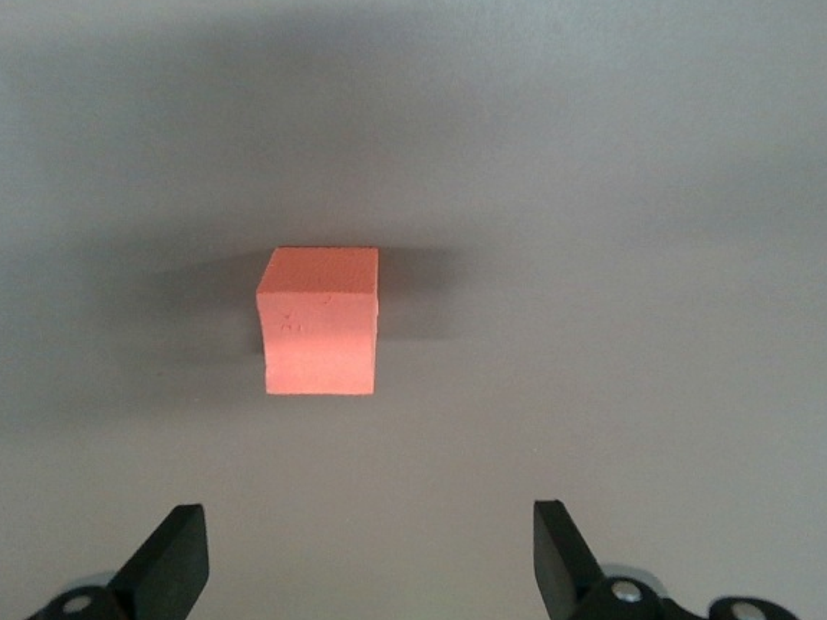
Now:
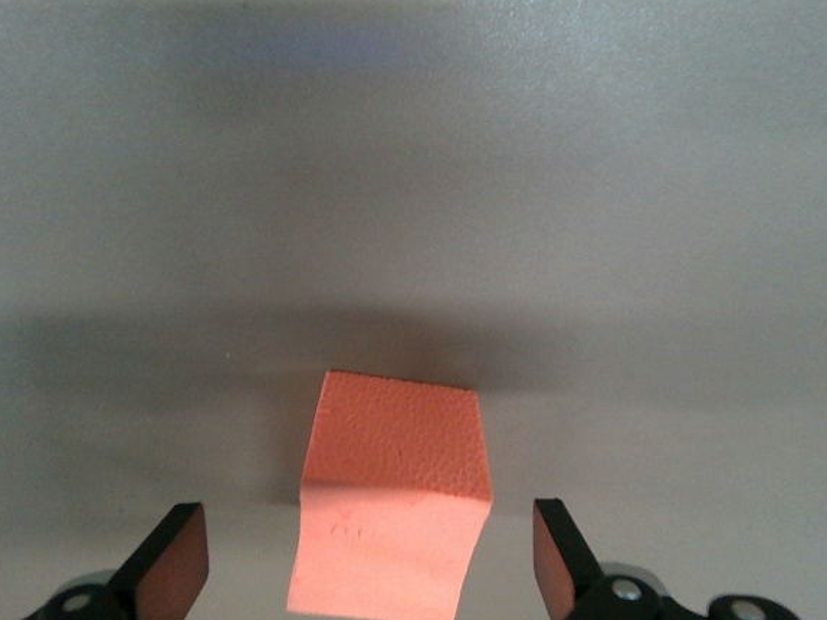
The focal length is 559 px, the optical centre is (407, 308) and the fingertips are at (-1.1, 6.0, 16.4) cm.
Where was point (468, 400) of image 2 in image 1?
[371, 252]
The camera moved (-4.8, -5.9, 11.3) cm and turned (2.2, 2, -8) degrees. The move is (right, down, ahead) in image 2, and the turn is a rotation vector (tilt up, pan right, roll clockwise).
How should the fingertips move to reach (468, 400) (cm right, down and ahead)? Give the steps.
Same point in image 1: (371, 252)
Lens distortion: small
With the camera's turn undone = (371, 252) rotated by (-2.2, -2, 8) degrees = (358, 268)
Shift in y = 268 - 400 = -132 px
Pixels from centre = 268 - 308 = -40 px
Depth = (focal length * move down - pixels from centre * move ahead) / shift = (559 * (-5.9) - (-40) * 11.3) / (-132) = (-3298.1 - (-452)) / (-132) = -2846.1 / (-132) = 21.6 cm
Right of the camera = (x - centre x) * depth / focal length = (468 - 407) * 21.6 / 559 = 2.4 cm
Down from the camera = (y - centre y) * depth / focal length = (400 - 308) * 21.6 / 559 = 3.6 cm
From the fingertips = (right, down, depth) - fingertips = (2.4, 3.6, 21.6) - (-1.1, 6.0, 16.4) = (3.5, -2.4, 5.2) cm
Would closing now pinch that exact spot? no
